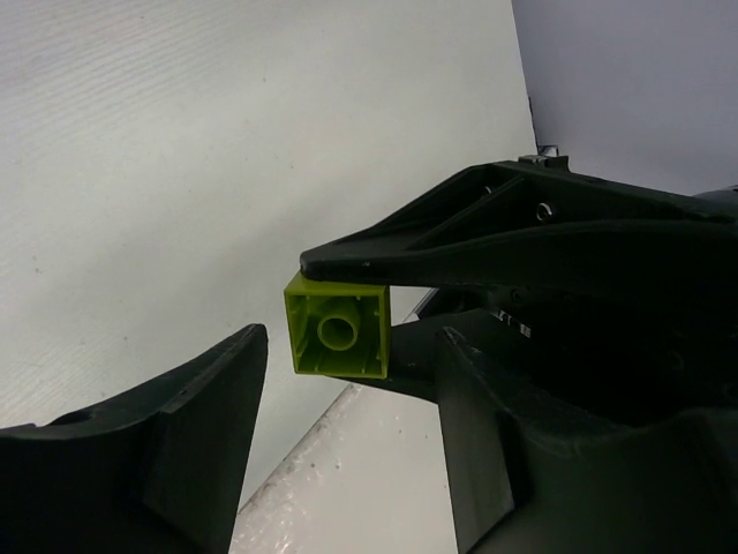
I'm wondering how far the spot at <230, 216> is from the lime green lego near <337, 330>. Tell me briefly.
Around 22 cm, point to point.
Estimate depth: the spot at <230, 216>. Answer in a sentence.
The camera is 34 cm from the spot at <230, 216>.
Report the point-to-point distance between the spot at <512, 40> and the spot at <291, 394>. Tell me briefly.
Just about 51 cm.
